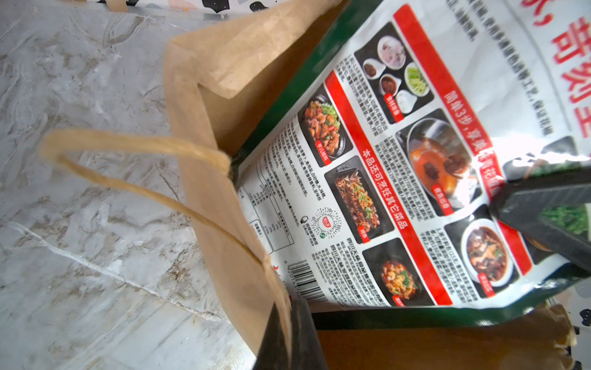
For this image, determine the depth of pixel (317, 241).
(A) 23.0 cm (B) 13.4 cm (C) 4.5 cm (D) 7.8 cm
B
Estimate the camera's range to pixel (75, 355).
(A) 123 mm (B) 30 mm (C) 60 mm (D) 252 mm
D
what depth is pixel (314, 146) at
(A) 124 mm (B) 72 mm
A
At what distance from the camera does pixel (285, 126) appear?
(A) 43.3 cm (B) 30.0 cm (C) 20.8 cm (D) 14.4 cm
D
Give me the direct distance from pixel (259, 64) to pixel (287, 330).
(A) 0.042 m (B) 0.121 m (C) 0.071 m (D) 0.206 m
B
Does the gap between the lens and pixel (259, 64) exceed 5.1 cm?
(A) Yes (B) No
A
